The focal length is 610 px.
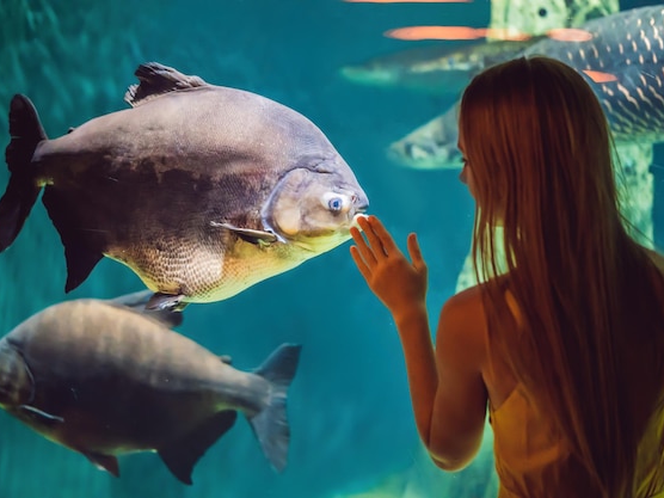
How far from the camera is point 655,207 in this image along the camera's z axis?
14.4 ft

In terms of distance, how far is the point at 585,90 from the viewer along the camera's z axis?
4.07 ft

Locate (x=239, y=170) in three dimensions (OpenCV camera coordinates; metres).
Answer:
(-0.24, -0.20, 1.59)

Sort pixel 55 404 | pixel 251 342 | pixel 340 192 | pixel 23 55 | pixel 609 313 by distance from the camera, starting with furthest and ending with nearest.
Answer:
pixel 251 342
pixel 23 55
pixel 55 404
pixel 340 192
pixel 609 313

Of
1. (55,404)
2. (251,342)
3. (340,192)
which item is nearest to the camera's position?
(340,192)

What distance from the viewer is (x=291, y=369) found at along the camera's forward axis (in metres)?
3.10

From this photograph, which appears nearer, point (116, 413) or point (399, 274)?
point (399, 274)

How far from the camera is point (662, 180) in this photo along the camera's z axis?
14.2 feet

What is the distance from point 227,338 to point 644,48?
3293 millimetres

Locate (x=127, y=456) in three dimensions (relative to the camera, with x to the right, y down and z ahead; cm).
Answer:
(-139, 141, 413)

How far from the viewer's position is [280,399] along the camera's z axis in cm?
305

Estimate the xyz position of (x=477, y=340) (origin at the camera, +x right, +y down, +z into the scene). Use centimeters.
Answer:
(28, 18, 120)

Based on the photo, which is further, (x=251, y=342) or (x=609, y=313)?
(x=251, y=342)

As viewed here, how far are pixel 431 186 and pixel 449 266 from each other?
77 centimetres

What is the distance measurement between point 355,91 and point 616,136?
6.91 ft

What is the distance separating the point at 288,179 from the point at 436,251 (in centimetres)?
380

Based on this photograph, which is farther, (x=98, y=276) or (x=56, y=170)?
(x=98, y=276)

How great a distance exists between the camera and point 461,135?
1265 millimetres

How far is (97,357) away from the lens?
2833mm

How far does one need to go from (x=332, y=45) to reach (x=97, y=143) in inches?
136

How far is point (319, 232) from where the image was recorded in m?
1.50

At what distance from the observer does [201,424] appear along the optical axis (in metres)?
2.89

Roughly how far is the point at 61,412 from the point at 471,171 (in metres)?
2.35
